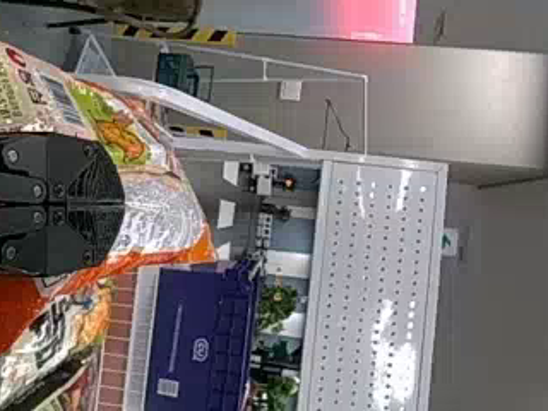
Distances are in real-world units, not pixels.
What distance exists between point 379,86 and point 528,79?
0.828 metres

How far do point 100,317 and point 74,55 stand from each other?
187.2cm

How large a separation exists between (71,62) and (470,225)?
300.4cm

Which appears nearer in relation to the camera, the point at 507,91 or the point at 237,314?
the point at 237,314

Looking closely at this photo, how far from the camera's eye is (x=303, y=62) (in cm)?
225.5

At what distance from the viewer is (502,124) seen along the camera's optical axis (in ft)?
7.163

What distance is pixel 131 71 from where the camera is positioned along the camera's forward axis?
223.0cm

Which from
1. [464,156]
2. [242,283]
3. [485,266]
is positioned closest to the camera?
[242,283]

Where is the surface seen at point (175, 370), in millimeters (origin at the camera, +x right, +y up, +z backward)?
(-331, -553, -1218)

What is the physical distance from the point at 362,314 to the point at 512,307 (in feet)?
7.387

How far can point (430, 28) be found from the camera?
144.16 inches

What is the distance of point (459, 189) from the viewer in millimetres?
3047

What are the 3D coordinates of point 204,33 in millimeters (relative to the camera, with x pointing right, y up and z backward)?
(-433, 1069, -2262)

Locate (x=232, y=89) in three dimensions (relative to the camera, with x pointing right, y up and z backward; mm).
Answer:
(-260, 708, -2251)

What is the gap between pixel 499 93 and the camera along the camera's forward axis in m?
2.199

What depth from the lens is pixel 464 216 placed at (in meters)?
3.075

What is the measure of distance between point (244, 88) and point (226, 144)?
5.779 ft

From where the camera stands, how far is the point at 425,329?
0.576 metres

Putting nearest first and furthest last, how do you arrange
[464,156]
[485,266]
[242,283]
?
1. [242,283]
2. [464,156]
3. [485,266]

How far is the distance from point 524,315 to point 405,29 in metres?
1.851

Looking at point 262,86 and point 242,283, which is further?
point 262,86

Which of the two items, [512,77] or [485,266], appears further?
[485,266]

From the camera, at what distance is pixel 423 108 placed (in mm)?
2212
